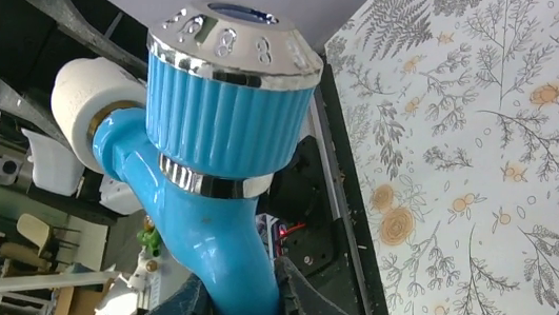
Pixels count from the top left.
Q: Along the horizontal axis of the image, is the bright blue faucet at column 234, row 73 left or right of the white fitting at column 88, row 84?
A. right B. left
A: A
Q: For the white fitting to reach the bright blue faucet, which depth direction relative to the camera is needed: farther or closer?
A. farther B. closer
A: B
